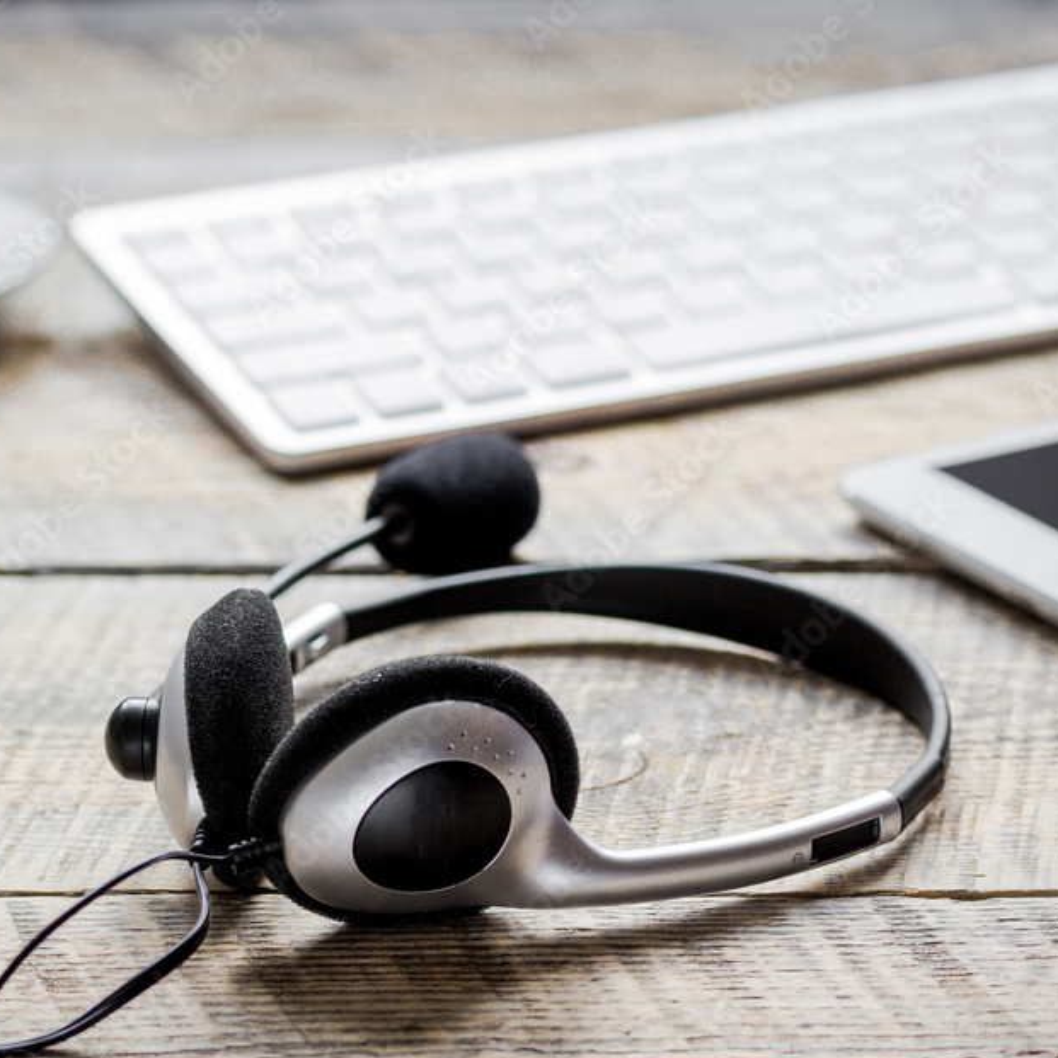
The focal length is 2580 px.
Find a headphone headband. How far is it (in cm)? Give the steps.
Location: (709, 615)
Edges: (310, 610), (944, 774)
Span in pixels = √((944 − 310)² + (774 − 610)²) = 655 px
Actual span ≈ 14.2 cm
Distance from the camera = focal length × actual span ÷ span in pixels = 2580 × 14.2 ÷ 655 = 55.9 cm
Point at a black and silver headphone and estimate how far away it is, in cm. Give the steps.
Location: (474, 728)
Edges: (106, 735), (944, 701)
Span in pixels = √((944 − 106)² + (735 − 701)²) = 839 px
Actual span ≈ 15.7 cm
Distance from the camera = focal length × actual span ÷ span in pixels = 2580 × 15.7 ÷ 839 = 48.3 cm
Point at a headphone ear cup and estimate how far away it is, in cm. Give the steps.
Location: (380, 709)
Edges: (254, 794), (540, 689)
Span in pixels = √((540 − 254)² + (794 − 689)²) = 305 px
Actual span ≈ 5.5 cm
Distance from the camera = focal length × actual span ÷ span in pixels = 2580 × 5.5 ÷ 305 = 46.5 cm
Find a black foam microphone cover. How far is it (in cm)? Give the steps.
Location: (455, 505)
Edges: (372, 542), (535, 474)
Span in pixels = √((535 − 372)² + (542 − 474)²) = 177 px
Actual span ≈ 4.1 cm
Distance from the camera = focal length × actual span ÷ span in pixels = 2580 × 4.1 ÷ 177 = 59.8 cm
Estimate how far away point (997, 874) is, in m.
0.498
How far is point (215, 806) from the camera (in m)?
0.477
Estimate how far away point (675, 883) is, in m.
0.485
